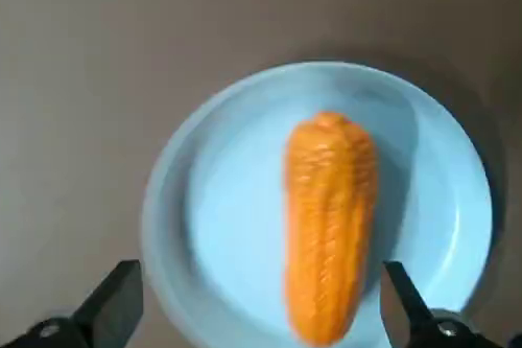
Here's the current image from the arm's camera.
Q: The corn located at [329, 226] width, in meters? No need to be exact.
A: 0.04 m.
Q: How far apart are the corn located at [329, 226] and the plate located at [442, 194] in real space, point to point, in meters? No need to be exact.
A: 0.08 m.
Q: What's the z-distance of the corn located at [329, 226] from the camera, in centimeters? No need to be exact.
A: 18 cm.
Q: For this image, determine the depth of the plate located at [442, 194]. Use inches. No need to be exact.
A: 9 in.
